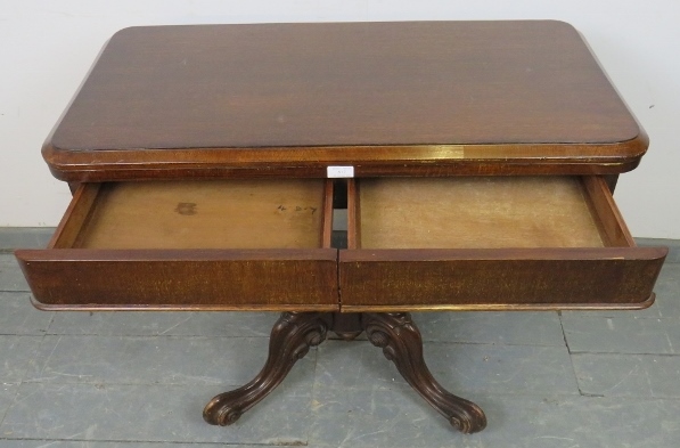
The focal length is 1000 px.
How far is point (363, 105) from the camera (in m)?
1.562
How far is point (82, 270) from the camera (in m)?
1.394
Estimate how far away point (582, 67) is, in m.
1.651
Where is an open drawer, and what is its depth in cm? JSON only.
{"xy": [490, 245], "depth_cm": 148.5}
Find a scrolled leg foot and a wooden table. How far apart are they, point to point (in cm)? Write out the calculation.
Scrolled leg foot: at (275, 366), depth ≈ 187.4 cm
Wooden table: at (367, 144), depth ≈ 147.1 cm
Offset across the image ≈ 41.6 cm
Depth offset = 187.4 − 147.1 = 40.3 cm
Total distance = √(offset across the image² + depth offset²) = √(41.6² + 40.3²) = 57.9 cm
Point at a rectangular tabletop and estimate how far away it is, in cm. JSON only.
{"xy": [344, 103], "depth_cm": 157.0}
